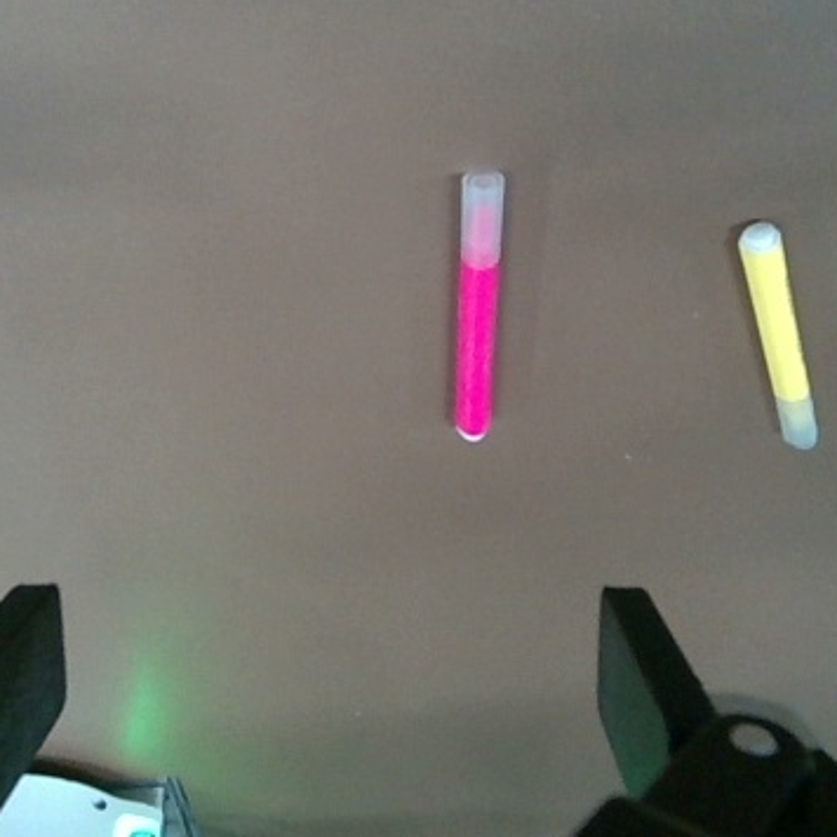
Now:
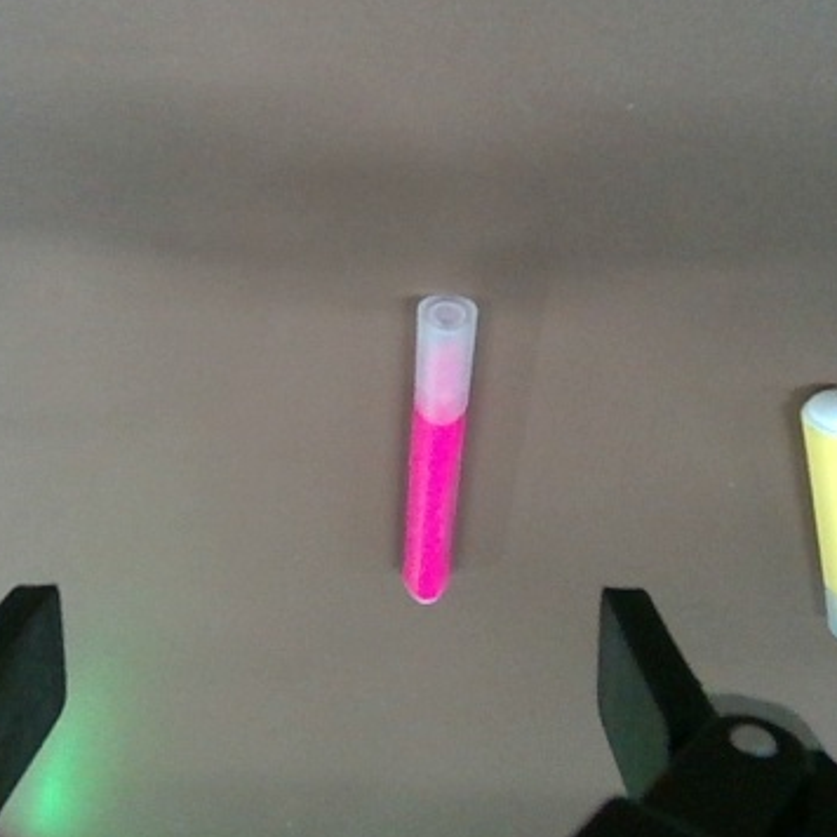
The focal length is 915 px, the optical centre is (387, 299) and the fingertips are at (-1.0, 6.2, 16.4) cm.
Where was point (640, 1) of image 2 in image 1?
out of view
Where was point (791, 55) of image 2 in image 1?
out of view
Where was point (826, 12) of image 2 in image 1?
out of view
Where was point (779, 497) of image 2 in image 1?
[730, 318]
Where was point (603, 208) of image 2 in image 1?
[585, 93]
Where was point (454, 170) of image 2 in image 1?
[483, 73]
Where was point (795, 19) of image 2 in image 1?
out of view
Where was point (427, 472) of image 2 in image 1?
[472, 313]
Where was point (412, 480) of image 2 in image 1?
[461, 324]
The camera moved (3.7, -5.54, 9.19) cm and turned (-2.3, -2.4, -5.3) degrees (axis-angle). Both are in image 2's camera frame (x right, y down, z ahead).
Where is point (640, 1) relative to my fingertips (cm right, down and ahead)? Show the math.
Same point in image 1: out of view, so can't triangulate
Depth ≈ 18.5 cm
Right of the camera = (x − centre x) × depth ÷ focal length = (640 − 387) × 18.5 ÷ 915 = 5.1 cm
Down from the camera = (y − centre y) × depth ÷ focal length = (1 − 299) × 18.5 ÷ 915 = -6.0 cm
Offset = (right, down, depth) − fingertips = (5.1, -6.0, 18.5) − (-1.0, 6.2, 16.4) = (6.1, -12.2, 2.1) cm
Would the fingertips close on that exact spot? no
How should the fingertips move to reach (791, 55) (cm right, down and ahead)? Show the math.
Same point in image 1: out of view, so can't triangulate
Depth ≈ 19.2 cm
Right of the camera = (x − centre x) × depth ÷ focal length = (791 − 387) × 19.2 ÷ 915 = 8.5 cm
Down from the camera = (y − centre y) × depth ÷ focal length = (55 − 299) × 19.2 ÷ 915 = -5.1 cm
Offset = (right, down, depth) − fingertips = (8.5, -5.1, 19.2) − (-1.0, 6.2, 16.4) = (9.5, -11.3, 2.8) cm
Would the fingertips close on that exact spot? no
